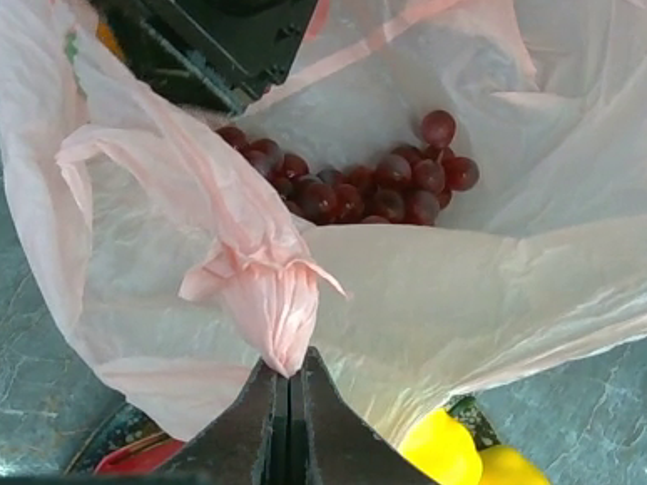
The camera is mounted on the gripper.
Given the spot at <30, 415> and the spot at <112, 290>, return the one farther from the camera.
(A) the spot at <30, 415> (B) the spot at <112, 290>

(A) the spot at <30, 415>

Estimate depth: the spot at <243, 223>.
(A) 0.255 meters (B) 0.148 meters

(B) 0.148 meters

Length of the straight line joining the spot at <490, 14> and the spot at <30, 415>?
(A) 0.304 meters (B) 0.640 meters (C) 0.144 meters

(A) 0.304 meters

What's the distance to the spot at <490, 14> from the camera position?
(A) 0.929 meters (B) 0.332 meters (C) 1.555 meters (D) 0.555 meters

(B) 0.332 meters

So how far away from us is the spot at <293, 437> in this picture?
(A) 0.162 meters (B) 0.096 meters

(B) 0.096 meters

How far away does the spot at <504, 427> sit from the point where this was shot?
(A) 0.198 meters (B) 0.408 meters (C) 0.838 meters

(B) 0.408 meters

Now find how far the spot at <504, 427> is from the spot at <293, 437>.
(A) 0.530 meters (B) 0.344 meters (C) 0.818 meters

(B) 0.344 meters

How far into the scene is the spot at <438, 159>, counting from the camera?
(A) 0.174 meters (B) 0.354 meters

(B) 0.354 meters

